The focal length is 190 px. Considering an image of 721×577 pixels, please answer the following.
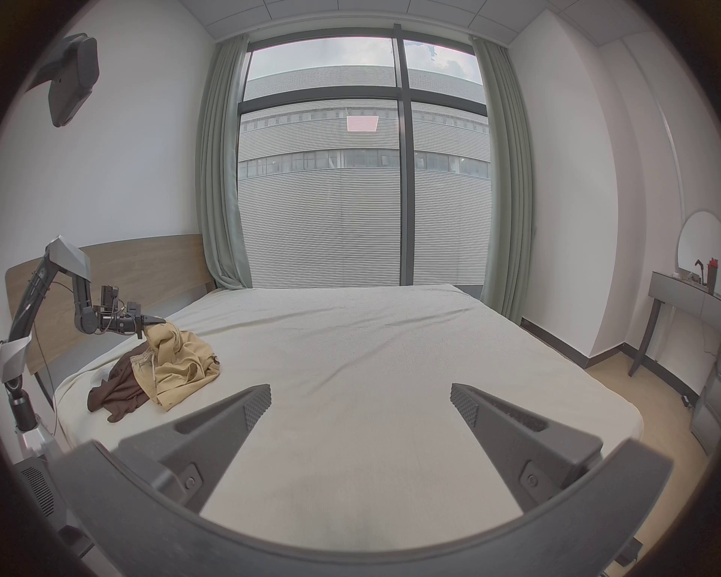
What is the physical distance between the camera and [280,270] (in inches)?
61.07

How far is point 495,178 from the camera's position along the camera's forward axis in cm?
121.8

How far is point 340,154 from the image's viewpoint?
1356mm

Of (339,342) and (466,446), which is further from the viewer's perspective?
(339,342)

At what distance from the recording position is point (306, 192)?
141.6cm

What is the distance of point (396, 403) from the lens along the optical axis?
16.82 inches

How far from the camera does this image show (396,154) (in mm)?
1384

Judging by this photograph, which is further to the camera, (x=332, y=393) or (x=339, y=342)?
(x=339, y=342)

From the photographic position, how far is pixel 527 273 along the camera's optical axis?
1357mm

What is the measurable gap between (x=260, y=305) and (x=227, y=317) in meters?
0.221

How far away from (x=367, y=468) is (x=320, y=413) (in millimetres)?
170

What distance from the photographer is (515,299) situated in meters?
1.410

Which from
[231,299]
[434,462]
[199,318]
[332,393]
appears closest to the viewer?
[434,462]

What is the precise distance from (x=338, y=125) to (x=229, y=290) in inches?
62.99

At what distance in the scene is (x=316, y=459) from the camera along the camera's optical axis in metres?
0.289

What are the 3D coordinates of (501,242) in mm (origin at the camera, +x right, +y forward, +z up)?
(1128, 1322, 375)

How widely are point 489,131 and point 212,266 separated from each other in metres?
2.521

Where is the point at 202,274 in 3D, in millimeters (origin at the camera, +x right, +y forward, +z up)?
(-1228, 1264, 118)

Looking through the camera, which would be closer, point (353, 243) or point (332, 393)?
point (332, 393)

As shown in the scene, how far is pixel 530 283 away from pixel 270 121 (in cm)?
261.6

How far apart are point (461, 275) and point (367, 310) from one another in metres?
0.985

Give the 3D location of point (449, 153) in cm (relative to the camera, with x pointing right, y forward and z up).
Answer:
(71.9, 128.5, 108.6)

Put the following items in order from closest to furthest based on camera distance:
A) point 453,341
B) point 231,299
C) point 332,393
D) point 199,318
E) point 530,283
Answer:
point 332,393, point 453,341, point 199,318, point 231,299, point 530,283
